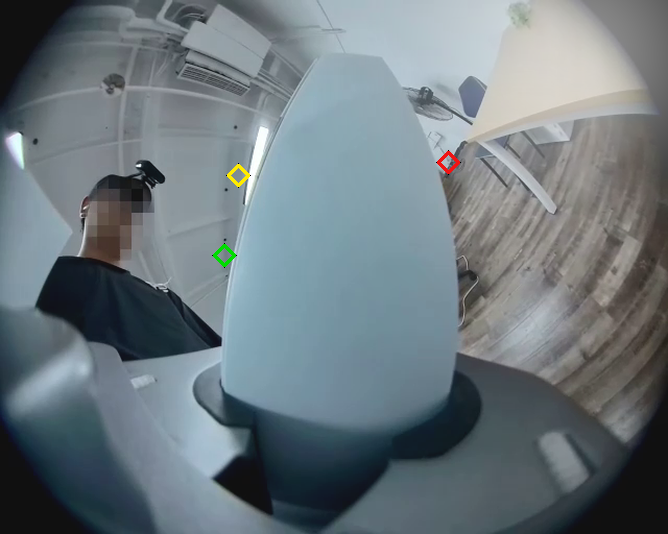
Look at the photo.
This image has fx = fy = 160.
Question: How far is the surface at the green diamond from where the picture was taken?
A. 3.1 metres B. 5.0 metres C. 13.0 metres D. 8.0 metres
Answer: A. 3.1 metres

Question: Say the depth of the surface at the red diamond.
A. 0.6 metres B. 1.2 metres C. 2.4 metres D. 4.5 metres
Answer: C. 2.4 metres

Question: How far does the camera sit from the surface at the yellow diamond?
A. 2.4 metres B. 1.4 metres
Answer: A. 2.4 metres

